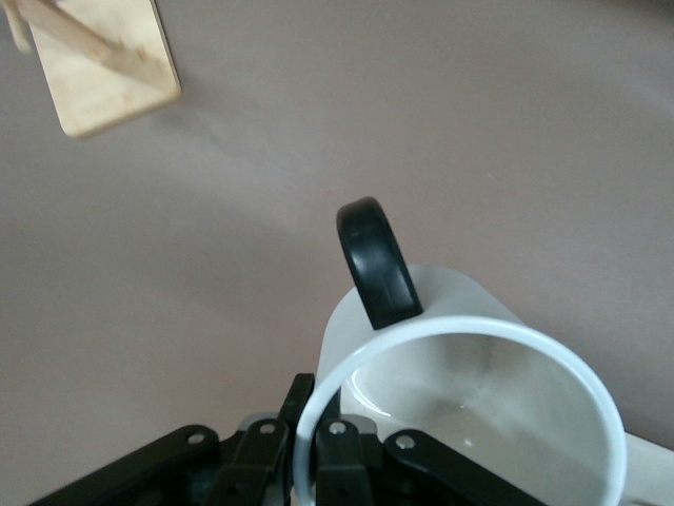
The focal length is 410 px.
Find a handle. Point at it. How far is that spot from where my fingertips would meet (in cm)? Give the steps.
Where the fingertips would meet: pixel (314, 411), depth ≈ 16.4 cm
Handle: pixel (377, 264), depth ≈ 11.6 cm
Ahead = object depth - fingertip depth = 11.6 - 16.4 = -4.8 cm
Right of the fingertips ≈ 2.1 cm
Down from the fingertips ≈ -6.0 cm
Distance = √(ahead² + right² + down²) = √((-4.8)² + 2.1² + (-6.0)²) = 8.0 cm
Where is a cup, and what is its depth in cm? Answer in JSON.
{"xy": [473, 400], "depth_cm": 18.8}
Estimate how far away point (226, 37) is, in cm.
48.2
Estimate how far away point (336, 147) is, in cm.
46.9
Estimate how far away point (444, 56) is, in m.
0.449
